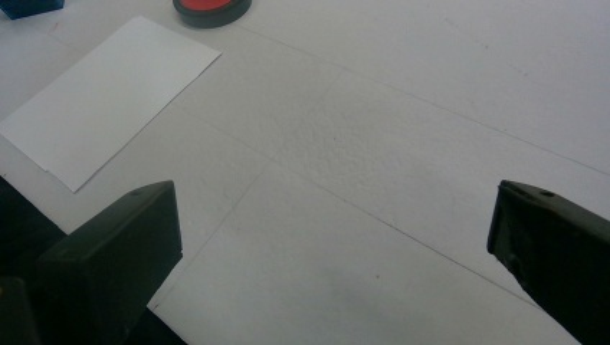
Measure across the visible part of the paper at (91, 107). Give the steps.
Real size ≈ 14.5 cm
Endpoints: (34, 160), (172, 32)
Size in pixels = √((172 − 34)² + (160 − 32)²) = 188 px
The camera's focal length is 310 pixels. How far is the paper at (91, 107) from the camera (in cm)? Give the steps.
Distance = focal length × real size / size in pixels = 310 × 14.5 / 188 = 23.9 cm
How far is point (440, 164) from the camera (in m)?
0.190
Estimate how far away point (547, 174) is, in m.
0.182
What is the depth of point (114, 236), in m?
0.061
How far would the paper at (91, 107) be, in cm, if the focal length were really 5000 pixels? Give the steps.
Distance = focal length × real size / size in pixels = 5000 × 14.5 / 188 = 385.6 cm
